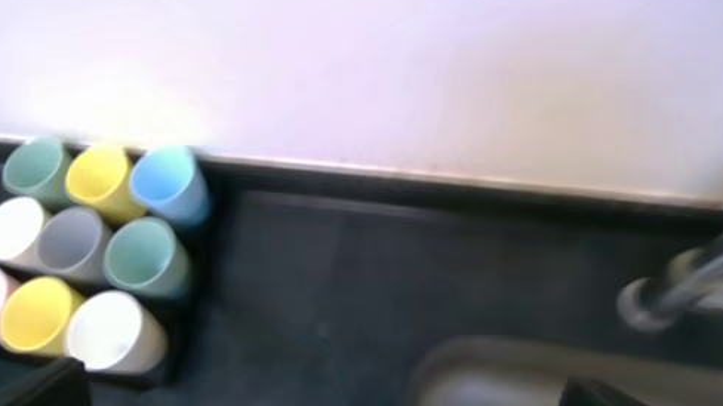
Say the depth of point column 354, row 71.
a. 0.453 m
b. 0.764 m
a.
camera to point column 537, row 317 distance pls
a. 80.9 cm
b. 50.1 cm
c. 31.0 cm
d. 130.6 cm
b.
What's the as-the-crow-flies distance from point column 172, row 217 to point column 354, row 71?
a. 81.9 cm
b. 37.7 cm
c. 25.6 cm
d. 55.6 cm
c.
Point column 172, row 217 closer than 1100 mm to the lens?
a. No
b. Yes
b.
